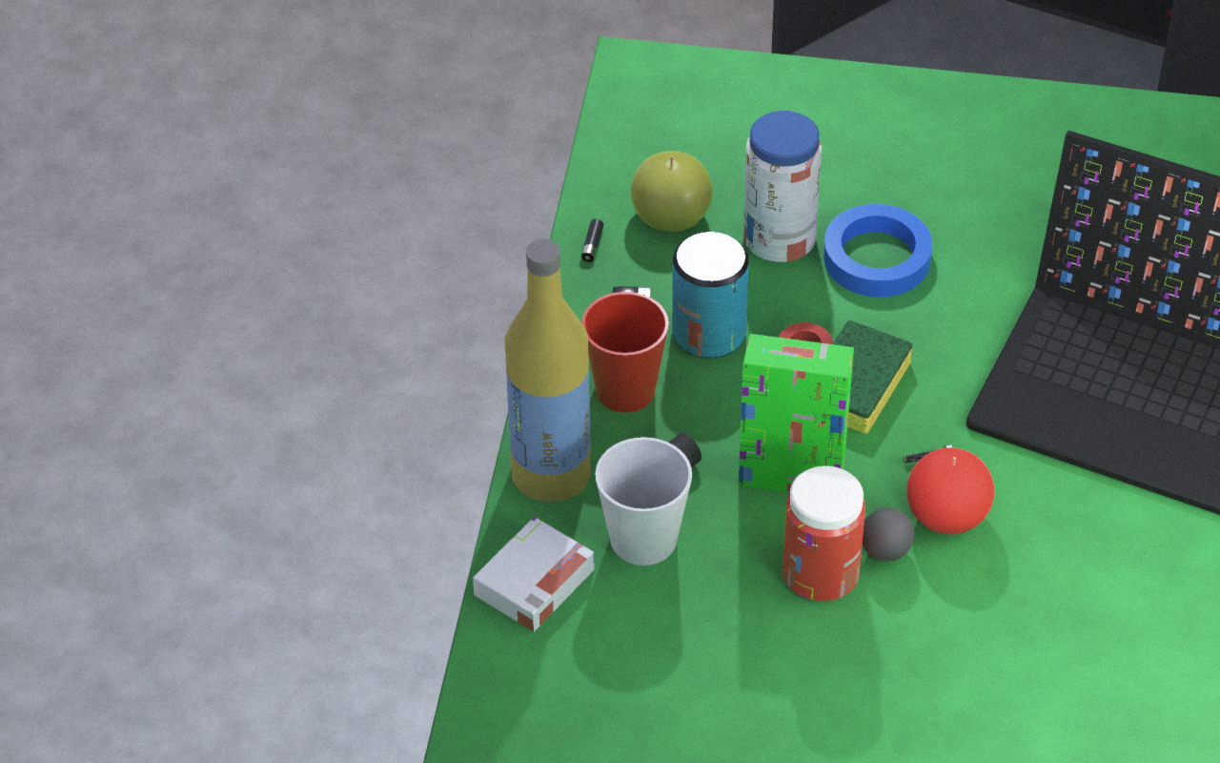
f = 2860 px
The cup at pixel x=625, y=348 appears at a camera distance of 9.2 ft.
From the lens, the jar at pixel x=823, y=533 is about 8.4 ft away.
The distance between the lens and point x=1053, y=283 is 9.4 ft.
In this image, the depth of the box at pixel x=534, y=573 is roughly 8.6 ft.
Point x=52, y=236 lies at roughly 13.2 ft from the camera.
